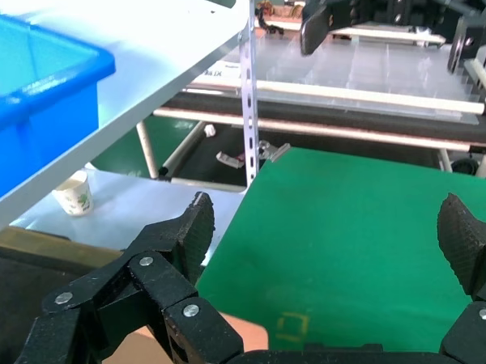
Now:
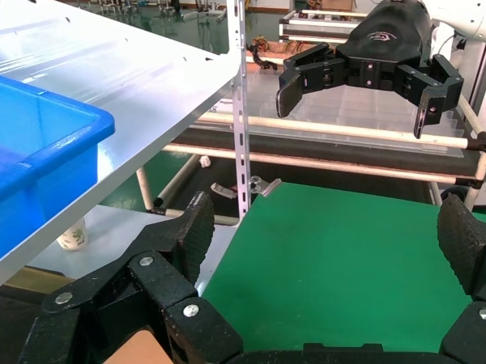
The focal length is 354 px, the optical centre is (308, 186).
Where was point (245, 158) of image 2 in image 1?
[253, 121]
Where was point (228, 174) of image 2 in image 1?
[234, 143]
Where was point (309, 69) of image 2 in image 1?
[335, 2]
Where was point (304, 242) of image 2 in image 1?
[315, 207]
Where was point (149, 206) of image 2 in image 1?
[154, 175]
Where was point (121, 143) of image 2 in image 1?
[123, 92]
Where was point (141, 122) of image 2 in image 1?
[144, 72]
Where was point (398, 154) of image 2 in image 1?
[410, 121]
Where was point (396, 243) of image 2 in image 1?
[409, 208]
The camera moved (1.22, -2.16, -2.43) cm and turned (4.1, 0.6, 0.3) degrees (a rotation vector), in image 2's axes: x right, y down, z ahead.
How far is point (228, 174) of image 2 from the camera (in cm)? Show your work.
In image 1: (234, 143)
Lens distortion: small
Corrected for the turn = (234, 143) rotated by (-4.1, -0.6, -0.3) degrees = (230, 169)
Shift in y = 169 - 174 = -5 px, too small to triangulate
Depth by eye: about 164.7 cm
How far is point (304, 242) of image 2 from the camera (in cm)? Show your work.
In image 1: (315, 207)
Lens distortion: small
Corrected for the turn = (315, 207) rotated by (-4.1, -0.6, -0.3) degrees = (312, 233)
Shift in y = 233 - 242 = -9 px, too small to triangulate
Depth by eye: about 66.4 cm
